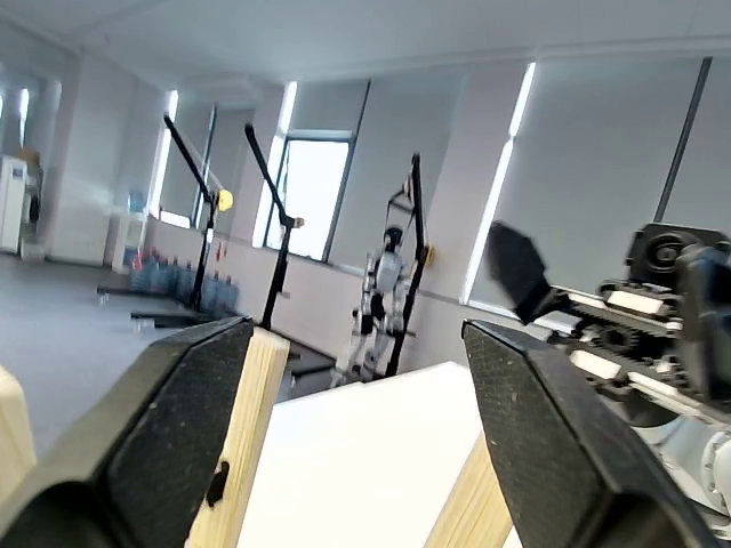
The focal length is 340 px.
<question>Which one is more distant from the lens: pixel (x=168, y=464) or pixel (x=714, y=322)?</question>
<answer>pixel (x=714, y=322)</answer>
<question>What's the distance from my viewpoint to pixel (x=243, y=341)? [cm]</question>
<answer>9.5 cm</answer>
<question>What's the distance from my viewpoint to pixel (x=663, y=321)? [cm]</question>
<answer>16.1 cm</answer>
